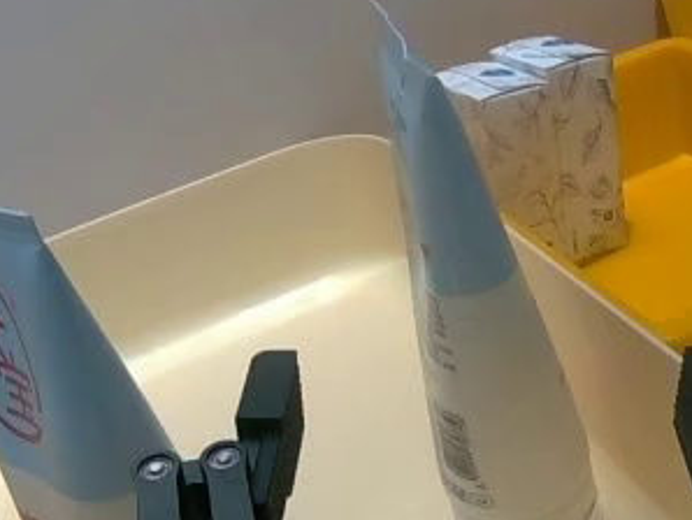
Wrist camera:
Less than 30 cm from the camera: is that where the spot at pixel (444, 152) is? Yep.
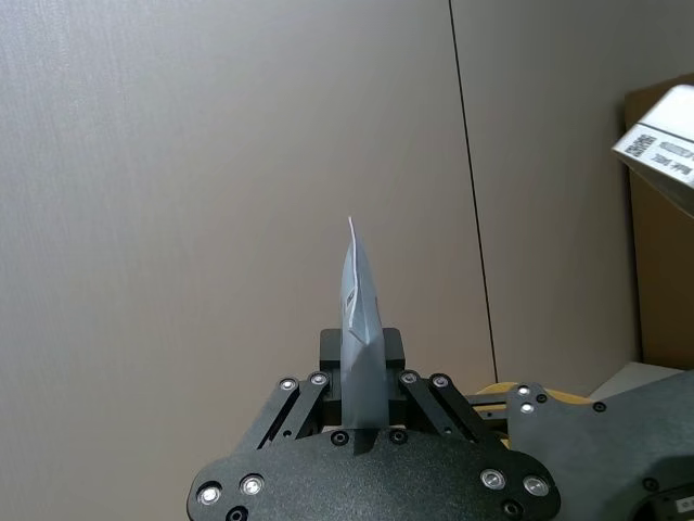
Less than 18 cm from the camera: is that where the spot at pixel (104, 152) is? Nope.
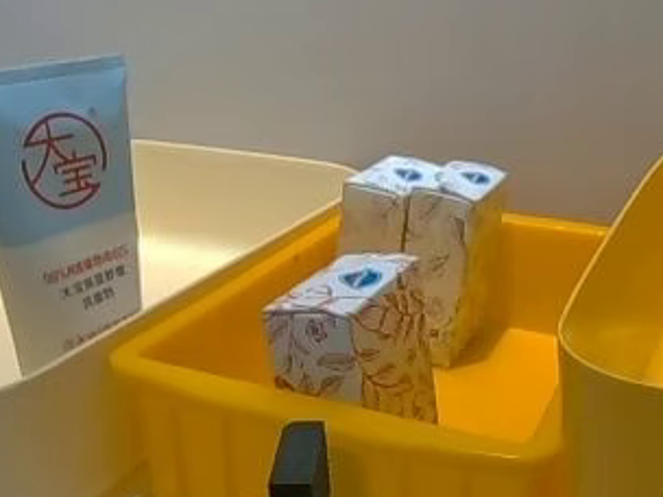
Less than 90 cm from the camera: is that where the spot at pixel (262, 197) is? Yep.
